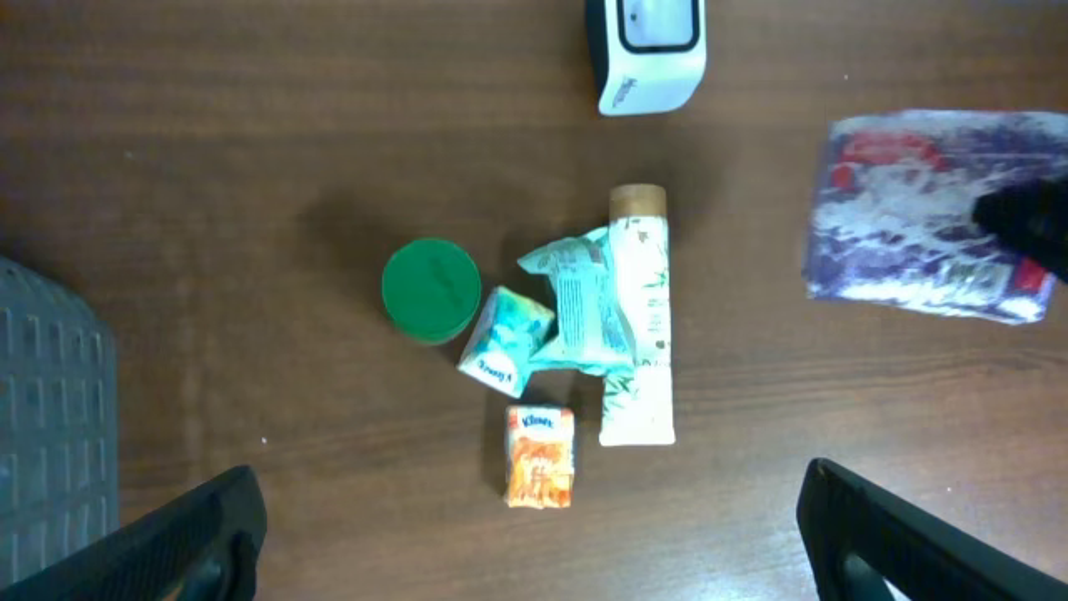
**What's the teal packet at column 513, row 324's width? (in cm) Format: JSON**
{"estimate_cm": 4.9}

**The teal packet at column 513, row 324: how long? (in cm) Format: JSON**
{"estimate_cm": 7.3}

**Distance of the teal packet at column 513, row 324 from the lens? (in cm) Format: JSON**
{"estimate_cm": 41.9}

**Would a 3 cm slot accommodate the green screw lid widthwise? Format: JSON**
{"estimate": false}

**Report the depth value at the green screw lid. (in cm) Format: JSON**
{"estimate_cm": 36.2}

